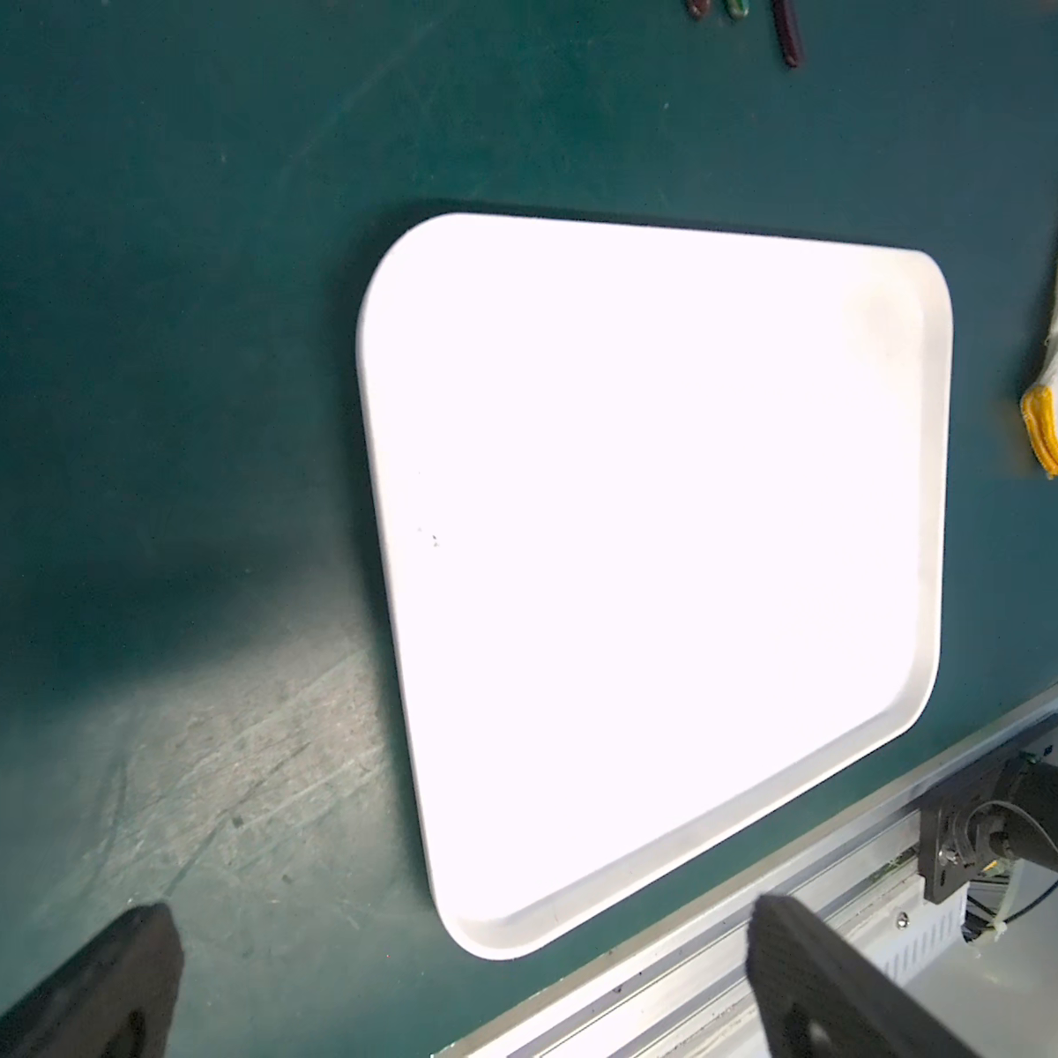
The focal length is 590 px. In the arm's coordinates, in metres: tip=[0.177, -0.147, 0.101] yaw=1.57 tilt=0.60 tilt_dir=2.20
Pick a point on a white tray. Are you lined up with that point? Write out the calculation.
White tray: at (654, 409)
Going straight down, the gripper lands at: (315, 711)
Gap right in the picture ≈ 0.127 m
Gap up in the picture ≈ 0.087 m
Picture right, in the arm's axes = (cos(yaw), sin(yaw)) = (cos(1.57), sin(1.57)) = (0.001, 1.000)
Picture up, in the arm's axes = (-sin(yaw), cos(yaw)) = (-1.000, 0.001)
Move = gap right * picture right + gap up * picture up = 0.127 * (0.001, 1.000) + 0.087 * (-1.000, 0.001) = (-0.087, 0.127) m
New position = tip + move = (0.177, -0.147) + (-0.087, 0.127) = (0.090, -0.020) m
Length of the move = sqrt((-0.087)^2 + 0.127^2) = 0.154 m
Lined up (within 0.02 m)? 0.154 >= 0.02, so no
